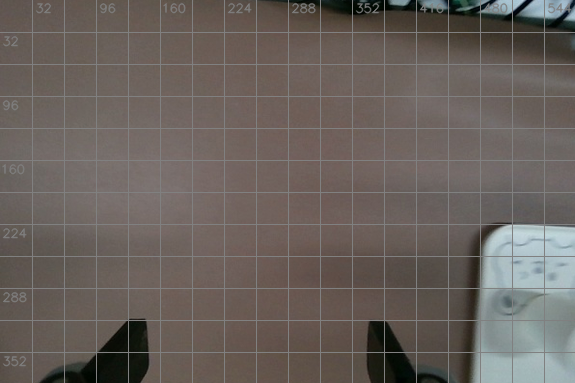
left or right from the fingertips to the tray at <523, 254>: right
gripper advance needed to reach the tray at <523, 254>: 24.6 cm
